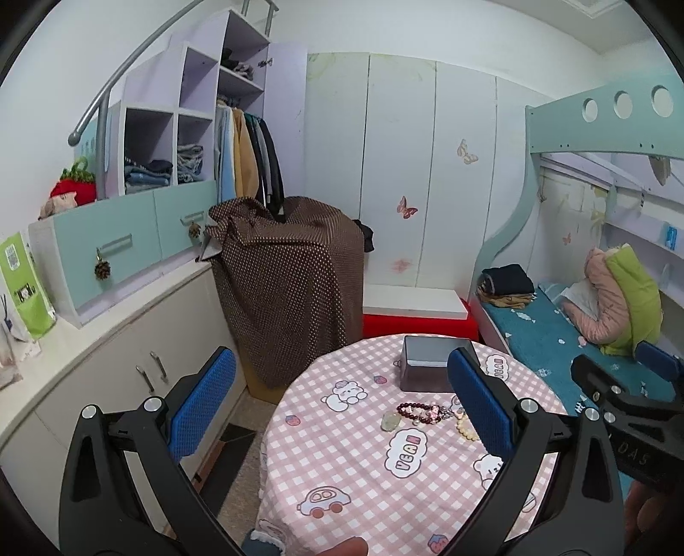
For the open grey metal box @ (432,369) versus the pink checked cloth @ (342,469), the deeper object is the open grey metal box.
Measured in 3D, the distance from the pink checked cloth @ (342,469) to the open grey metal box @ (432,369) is 231 millimeters.
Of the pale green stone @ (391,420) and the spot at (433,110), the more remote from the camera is the spot at (433,110).
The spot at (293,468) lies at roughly 297 millimeters from the camera.
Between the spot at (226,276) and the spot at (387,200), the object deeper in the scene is the spot at (387,200).
